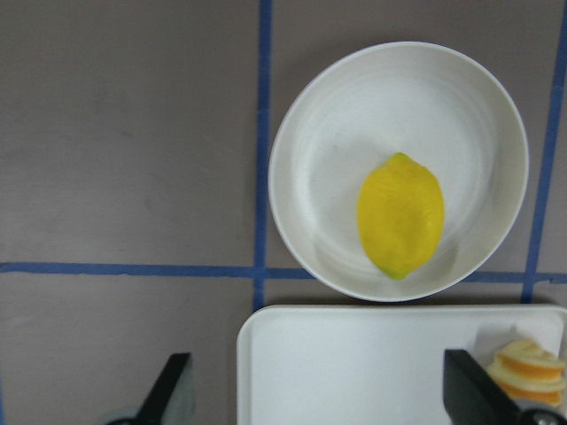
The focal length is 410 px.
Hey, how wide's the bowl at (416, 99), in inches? 7.9 inches
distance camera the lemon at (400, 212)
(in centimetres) 28.9 centimetres
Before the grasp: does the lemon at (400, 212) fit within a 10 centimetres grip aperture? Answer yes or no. Yes
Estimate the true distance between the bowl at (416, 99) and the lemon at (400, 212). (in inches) 3.9 inches
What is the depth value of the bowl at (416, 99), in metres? 0.324 metres
